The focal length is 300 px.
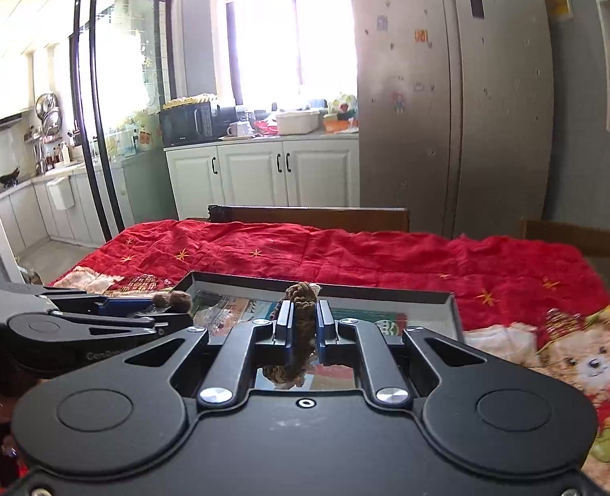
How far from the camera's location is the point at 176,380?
0.062 m

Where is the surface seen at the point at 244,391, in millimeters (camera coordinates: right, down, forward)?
(-13, 32, 61)

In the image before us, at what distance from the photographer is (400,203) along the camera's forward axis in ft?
4.205

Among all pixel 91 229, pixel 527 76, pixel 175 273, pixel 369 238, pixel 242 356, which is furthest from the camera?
pixel 91 229

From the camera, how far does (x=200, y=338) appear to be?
8.3 centimetres

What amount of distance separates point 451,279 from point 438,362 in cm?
35.0

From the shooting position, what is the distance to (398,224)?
559 mm

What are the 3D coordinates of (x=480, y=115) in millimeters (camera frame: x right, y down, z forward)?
(728, -540, 1001)

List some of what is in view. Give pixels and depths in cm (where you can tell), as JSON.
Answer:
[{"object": "fuzzy clip", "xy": [173, 300], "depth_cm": 22.0}, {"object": "braided ring", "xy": [301, 332]}, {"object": "glass sliding door", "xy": [122, 114]}, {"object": "box", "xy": [388, 294], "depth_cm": 31.5}]

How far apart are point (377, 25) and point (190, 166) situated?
148.0cm

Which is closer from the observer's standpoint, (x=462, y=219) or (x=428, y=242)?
(x=428, y=242)

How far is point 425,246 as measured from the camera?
0.451 metres

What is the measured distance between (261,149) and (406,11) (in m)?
1.132

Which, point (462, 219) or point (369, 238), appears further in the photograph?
point (462, 219)

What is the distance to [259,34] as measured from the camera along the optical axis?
1.785 metres

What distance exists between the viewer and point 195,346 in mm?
78

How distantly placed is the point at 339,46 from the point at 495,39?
114.9cm

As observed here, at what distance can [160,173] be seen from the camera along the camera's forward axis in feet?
6.733
